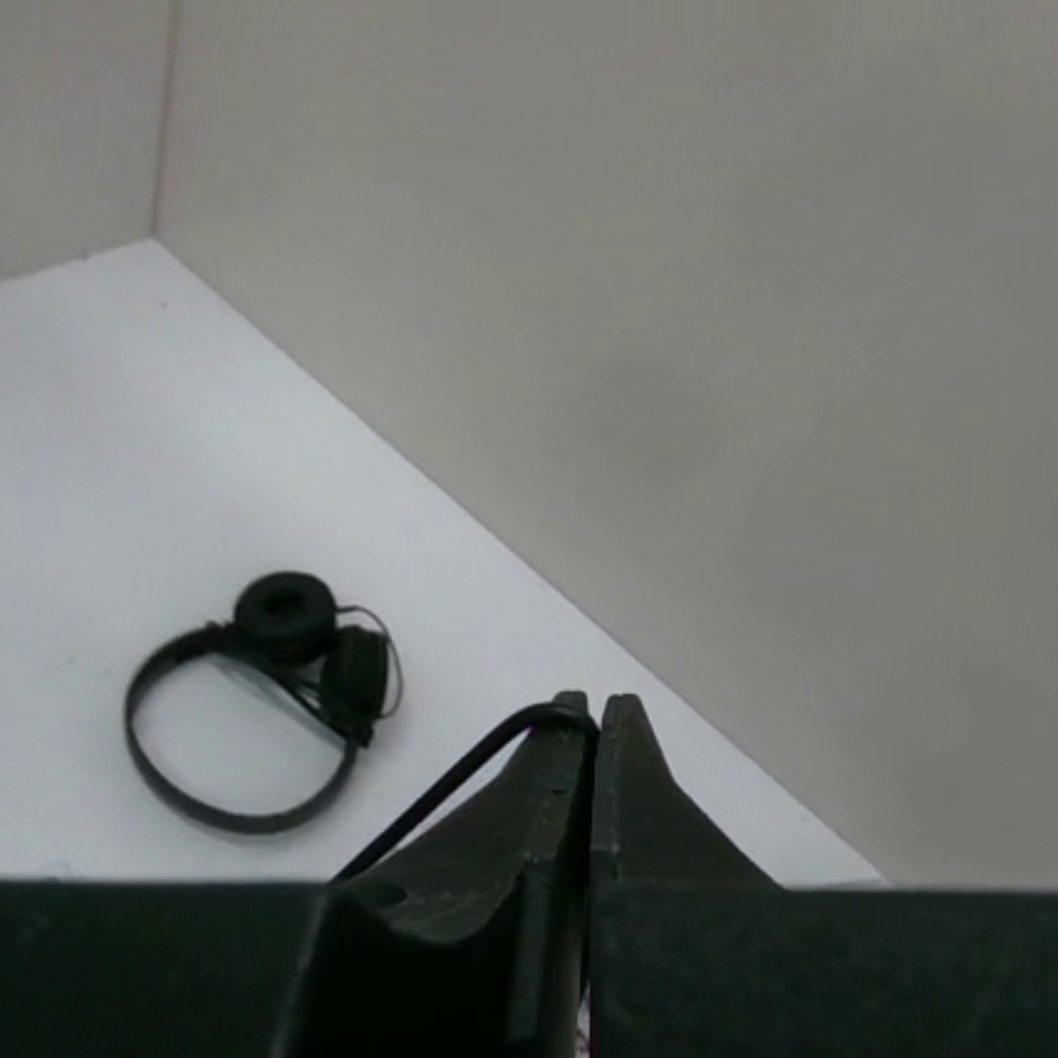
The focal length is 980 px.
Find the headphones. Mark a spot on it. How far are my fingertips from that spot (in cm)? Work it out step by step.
Where the fingertips would meet: pixel (597, 713), depth ~ 14.9 cm
Headphones: pixel (286, 638), depth ~ 63.7 cm
Ahead = object depth - fingertip depth = 63.7 - 14.9 = 48.8 cm
Right of the fingertips ~ -22.4 cm
Down from the fingertips ~ 1.4 cm
Distance = sqrt(ahead**2 + right**2 + down**2) = sqrt(48.8**2 + (-22.4)**2 + 1.4**2) = 53.7 cm
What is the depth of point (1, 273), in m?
0.75
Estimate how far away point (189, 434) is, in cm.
75.4
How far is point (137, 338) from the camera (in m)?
0.79
